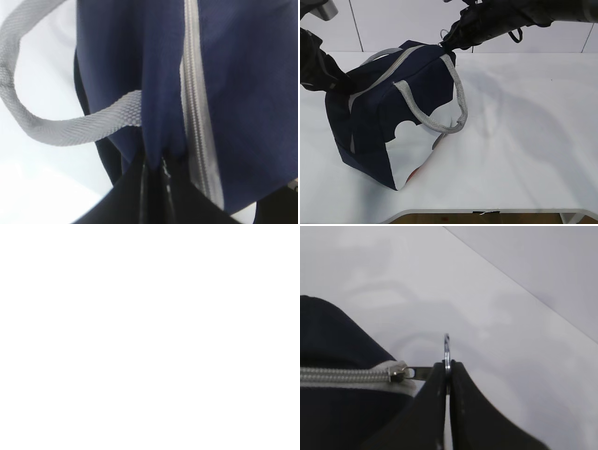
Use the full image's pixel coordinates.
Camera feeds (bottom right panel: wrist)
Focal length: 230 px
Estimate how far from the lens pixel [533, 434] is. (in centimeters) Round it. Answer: 29
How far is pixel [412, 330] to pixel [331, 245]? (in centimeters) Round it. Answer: 24
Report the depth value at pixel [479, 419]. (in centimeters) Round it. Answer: 7
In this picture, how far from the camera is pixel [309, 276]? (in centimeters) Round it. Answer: 39
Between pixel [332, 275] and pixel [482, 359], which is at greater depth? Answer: pixel [332, 275]
